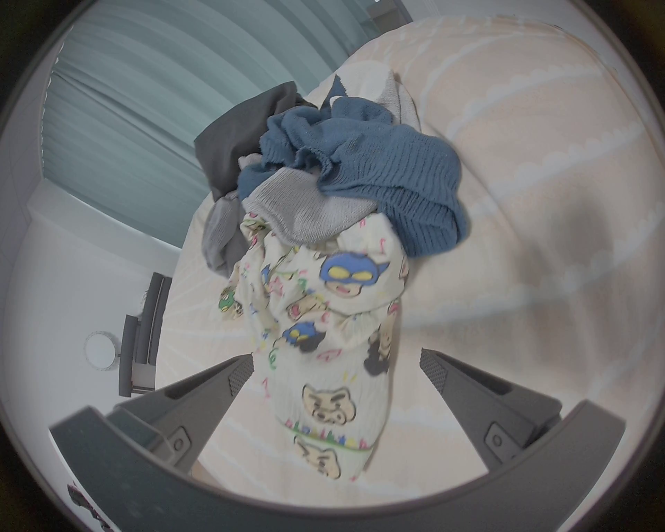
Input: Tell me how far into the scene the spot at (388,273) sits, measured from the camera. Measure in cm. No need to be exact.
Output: about 12 cm
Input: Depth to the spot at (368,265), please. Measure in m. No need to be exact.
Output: about 0.11 m
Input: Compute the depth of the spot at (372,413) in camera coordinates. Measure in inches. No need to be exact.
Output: about 4 in
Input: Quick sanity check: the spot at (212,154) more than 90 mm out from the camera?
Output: yes
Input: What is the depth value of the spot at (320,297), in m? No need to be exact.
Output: about 0.15 m
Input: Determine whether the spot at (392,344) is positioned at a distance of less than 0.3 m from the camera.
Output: yes
